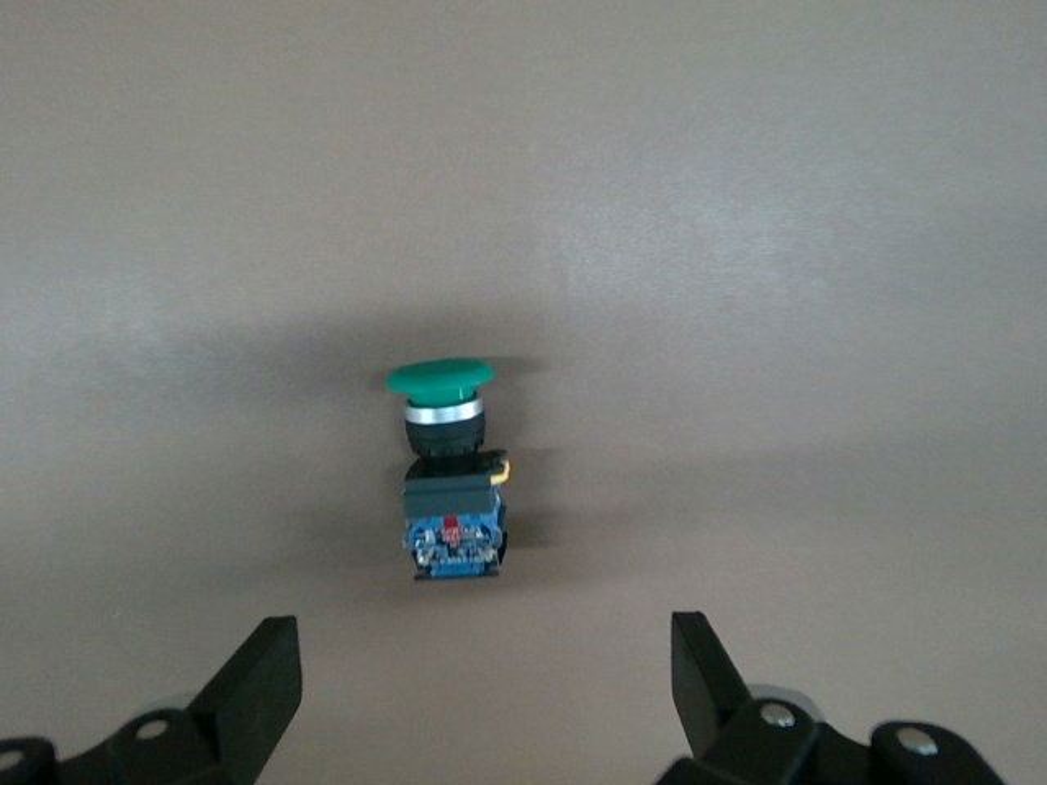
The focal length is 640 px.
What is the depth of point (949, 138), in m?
0.229
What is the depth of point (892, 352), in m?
0.242
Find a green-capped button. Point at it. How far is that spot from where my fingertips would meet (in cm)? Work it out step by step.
Where the fingertips would meet: pixel (485, 625), depth ≈ 16.4 cm
Green-capped button: pixel (437, 383), depth ≈ 22.4 cm
Forward = object depth − fingertip depth = 22.4 − 16.4 = 6.0 cm
Right of the fingertips ≈ -2.1 cm
Down from the fingertips ≈ -6.4 cm
Total distance = √(forward² + right² + down²) = √(6.0² + (-2.1)² + (-6.4)²) = 9.0 cm
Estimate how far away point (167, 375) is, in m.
0.251
